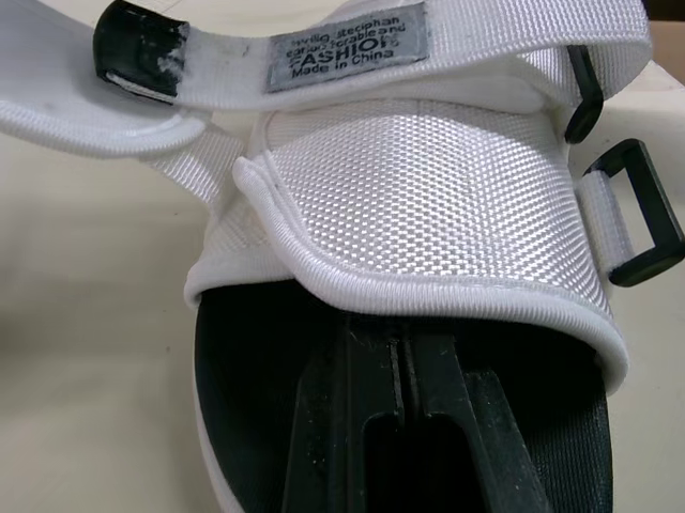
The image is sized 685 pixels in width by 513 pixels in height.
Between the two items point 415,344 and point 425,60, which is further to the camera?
point 425,60

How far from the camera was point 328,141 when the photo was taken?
0.302ft

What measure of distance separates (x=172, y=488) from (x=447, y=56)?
0.391 ft

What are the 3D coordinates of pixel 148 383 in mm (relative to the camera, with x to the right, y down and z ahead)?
(-55, 36, 118)

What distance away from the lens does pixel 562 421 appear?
0.081m

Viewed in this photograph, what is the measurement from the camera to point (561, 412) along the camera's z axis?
8.2 centimetres

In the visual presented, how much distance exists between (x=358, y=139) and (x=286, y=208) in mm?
23

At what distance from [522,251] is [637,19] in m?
0.060

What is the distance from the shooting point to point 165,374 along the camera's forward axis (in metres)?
0.120

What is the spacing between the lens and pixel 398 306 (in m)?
0.067

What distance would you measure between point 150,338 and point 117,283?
0.028 metres

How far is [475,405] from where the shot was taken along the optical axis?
2.41 inches

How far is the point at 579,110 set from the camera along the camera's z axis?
0.104 metres

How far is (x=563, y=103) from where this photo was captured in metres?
0.101

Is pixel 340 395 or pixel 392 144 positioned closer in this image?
pixel 340 395

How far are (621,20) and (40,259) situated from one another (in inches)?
7.28

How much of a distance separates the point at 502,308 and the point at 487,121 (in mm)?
47

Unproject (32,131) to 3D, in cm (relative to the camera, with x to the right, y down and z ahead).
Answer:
(-6.2, -2.5, 8.3)

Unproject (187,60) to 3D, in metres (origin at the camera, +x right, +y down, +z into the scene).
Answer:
(-0.039, -0.048, 0.103)

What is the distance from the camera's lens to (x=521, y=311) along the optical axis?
2.76 inches
